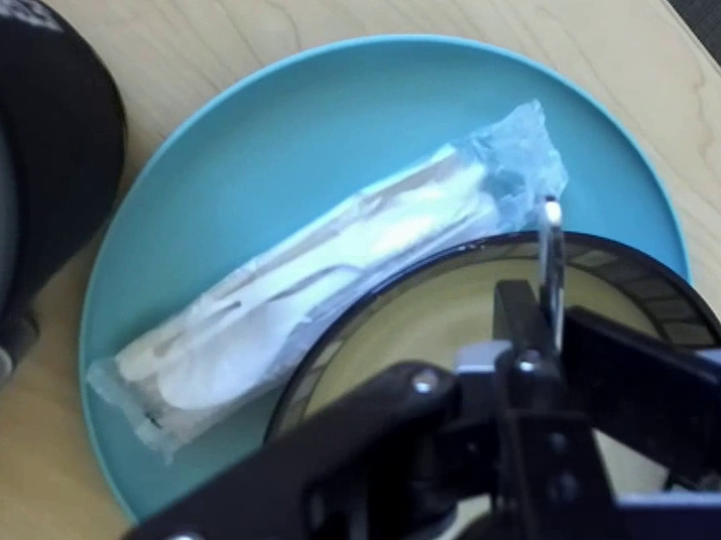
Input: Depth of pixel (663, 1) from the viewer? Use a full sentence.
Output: Looking through the camera, pixel (663, 1) is about 12.5 in away.
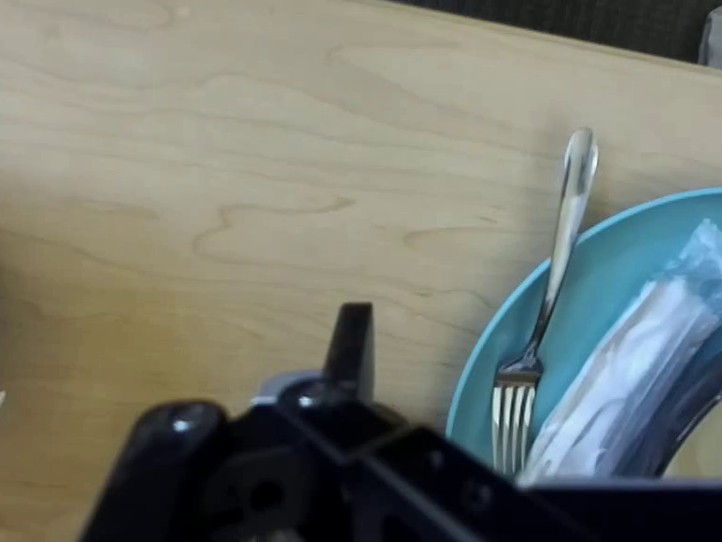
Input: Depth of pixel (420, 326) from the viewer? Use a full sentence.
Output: Looking through the camera, pixel (420, 326) is about 13.1 in away.
